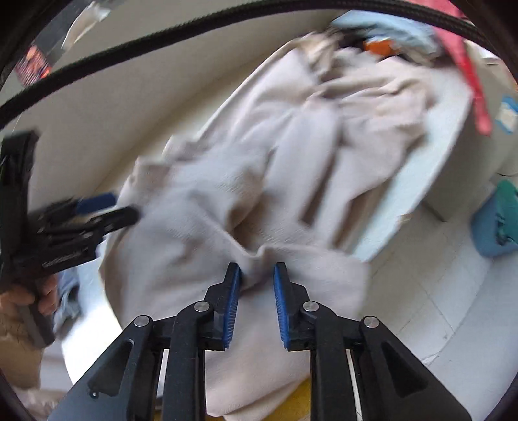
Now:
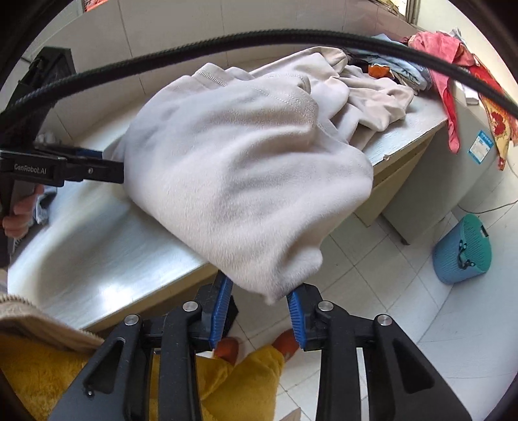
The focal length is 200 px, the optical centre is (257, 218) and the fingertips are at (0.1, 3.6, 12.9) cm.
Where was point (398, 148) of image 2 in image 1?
[417, 193]
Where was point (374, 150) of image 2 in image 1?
[385, 213]
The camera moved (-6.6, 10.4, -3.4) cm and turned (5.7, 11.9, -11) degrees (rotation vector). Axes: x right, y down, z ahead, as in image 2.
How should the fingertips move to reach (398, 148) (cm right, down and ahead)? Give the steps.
Match in image 1: (417, 193)
Lens distortion: too large to triangulate
Depth ≈ 19.0 cm
Right of the camera ≈ 17.3 cm
Down from the camera ≈ -8.6 cm
From the fingertips = (right, down, depth) - fingertips = (17.3, -8.6, 19.0) - (0.1, 3.6, 12.9) = (17.2, -12.2, 6.1) cm
Between the fingers? no
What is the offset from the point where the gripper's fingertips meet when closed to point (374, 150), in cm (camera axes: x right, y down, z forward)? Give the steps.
Match in image 1: (385, 213)
Lens distortion: too large to triangulate
Depth ≈ 18.6 cm
Right of the camera ≈ 13.0 cm
Down from the camera ≈ -7.5 cm
From the fingertips = (right, down, depth) - fingertips = (13.0, -7.5, 18.6) - (0.1, 3.6, 12.9) = (12.9, -11.1, 5.7) cm
Between the fingers? no
